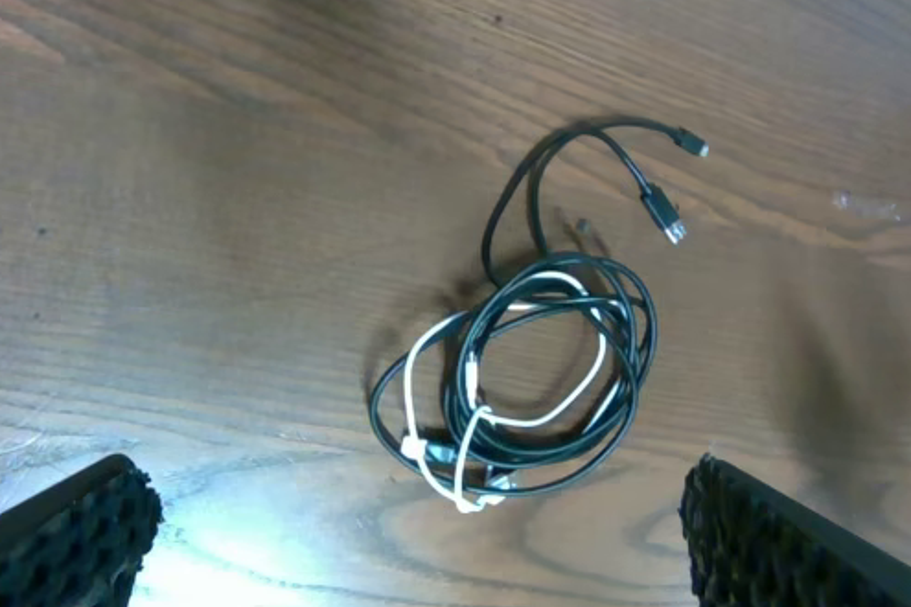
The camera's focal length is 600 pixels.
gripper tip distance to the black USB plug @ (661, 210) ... 368 millimeters.
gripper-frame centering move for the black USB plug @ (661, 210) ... Right by 167 millimeters / down by 62 millimeters.
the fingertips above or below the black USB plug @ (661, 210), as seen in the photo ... Below.
